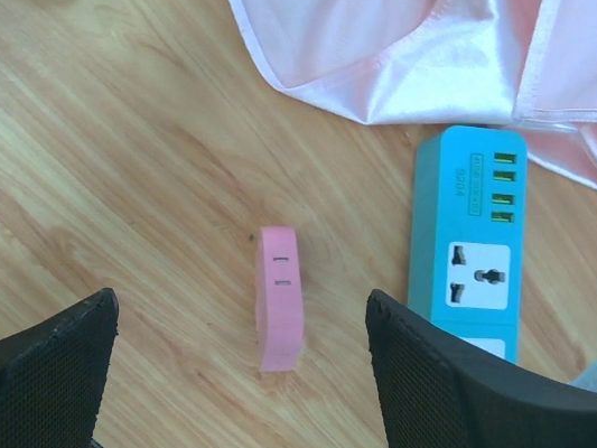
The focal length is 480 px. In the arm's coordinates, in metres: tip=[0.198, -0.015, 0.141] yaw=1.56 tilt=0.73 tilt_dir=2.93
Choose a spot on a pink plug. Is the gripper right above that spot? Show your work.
Pink plug: pixel (282, 246)
Going straight down, the gripper lands at: (210, 238)
Offset right in the image ≈ 0.035 m
Offset up in the image ≈ -0.001 m
Image right, in the arm's axes = (cos(yaw), sin(yaw)) = (cos(1.56), sin(1.56)) = (0.011, 1.000)
Image up, in the arm's axes = (-sin(yaw), cos(yaw)) = (-1.000, 0.011)
Move = offset right × image right + offset up × image up = 0.035 × (0.011, 1.000) + (-0.001) × (-1.000, 0.011) = (0.001, 0.035) m
Target = tip + move = (0.198, -0.015) + (0.001, 0.035) = (0.199, 0.020) m
Length of the move = √(0.001² + 0.035²) = 0.035 m
Lined up (within 0.02 m)? 0.035 ≥ 0.02, so no
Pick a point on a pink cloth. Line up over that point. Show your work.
Pink cloth: pixel (586, 58)
Going straight down, the gripper lands at: (210, 238)
Offset right in the image ≈ 0.178 m
Offset up in the image ≈ 0.093 m
Image right, in the arm's axes = (cos(yaw), sin(yaw)) = (cos(1.56), sin(1.56)) = (0.011, 1.000)
Image up, in the arm's axes = (-sin(yaw), cos(yaw)) = (-1.000, 0.011)
Move = offset right × image right + offset up × image up = 0.178 × (0.011, 1.000) + 0.093 × (-1.000, 0.011) = (-0.091, 0.179) m
Target = tip + move = (0.198, -0.015) + (-0.091, 0.179) = (0.107, 0.164) m
Length of the move = √((-0.091)² + 0.179²) = 0.201 m
Lined up before the move (within 0.02 m)? 0.201 ≥ 0.02, so no
